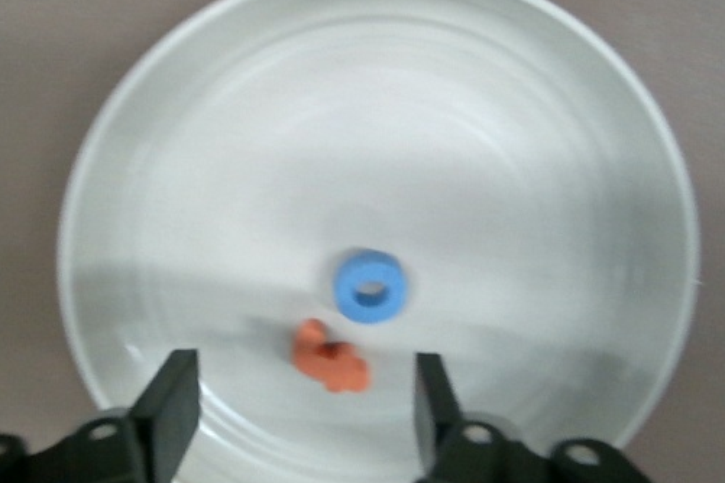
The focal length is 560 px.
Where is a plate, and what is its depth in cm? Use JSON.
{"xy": [411, 110], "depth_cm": 18.4}
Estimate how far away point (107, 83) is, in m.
0.184
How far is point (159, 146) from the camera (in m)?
0.176
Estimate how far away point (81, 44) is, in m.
0.181
